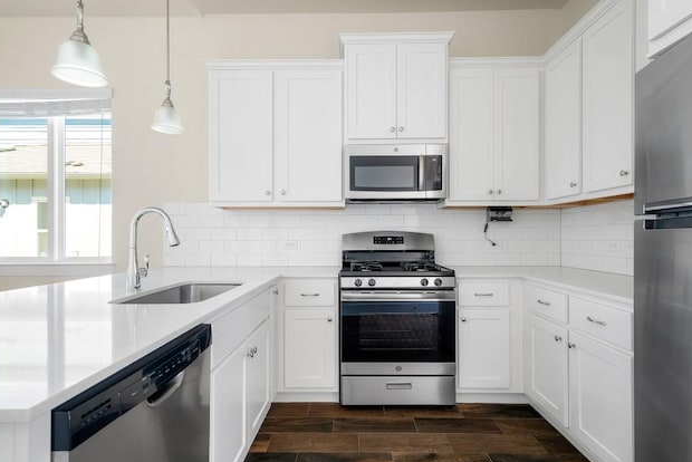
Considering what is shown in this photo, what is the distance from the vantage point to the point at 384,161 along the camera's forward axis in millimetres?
2774

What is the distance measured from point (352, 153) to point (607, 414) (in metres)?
2.07

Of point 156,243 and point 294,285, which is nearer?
point 294,285

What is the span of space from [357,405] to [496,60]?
2.60 metres

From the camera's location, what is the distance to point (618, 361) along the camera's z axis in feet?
5.61

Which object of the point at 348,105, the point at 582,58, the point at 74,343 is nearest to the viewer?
the point at 74,343

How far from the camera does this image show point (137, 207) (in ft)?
10.7

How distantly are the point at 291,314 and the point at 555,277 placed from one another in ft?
5.59

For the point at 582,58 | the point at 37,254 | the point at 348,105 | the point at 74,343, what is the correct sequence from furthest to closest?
the point at 37,254 → the point at 348,105 → the point at 582,58 → the point at 74,343

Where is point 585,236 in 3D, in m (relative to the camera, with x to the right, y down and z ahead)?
(1.72, 0.04, 2.79)

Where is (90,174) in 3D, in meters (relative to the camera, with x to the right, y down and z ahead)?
(-2.15, -0.48, 3.30)

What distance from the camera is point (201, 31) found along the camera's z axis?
10.6 feet

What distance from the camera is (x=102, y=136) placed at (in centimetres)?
328

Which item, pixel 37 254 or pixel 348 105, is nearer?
pixel 348 105

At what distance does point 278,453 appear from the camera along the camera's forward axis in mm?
2109

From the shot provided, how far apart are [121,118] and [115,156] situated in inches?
12.5

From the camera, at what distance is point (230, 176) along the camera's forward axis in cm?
285

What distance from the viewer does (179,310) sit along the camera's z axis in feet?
4.40

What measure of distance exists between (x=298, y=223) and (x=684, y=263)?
248 cm

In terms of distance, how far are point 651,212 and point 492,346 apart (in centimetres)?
163

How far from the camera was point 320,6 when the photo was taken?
3.07 m

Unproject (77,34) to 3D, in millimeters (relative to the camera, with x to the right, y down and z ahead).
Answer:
(-1036, -760, 1507)
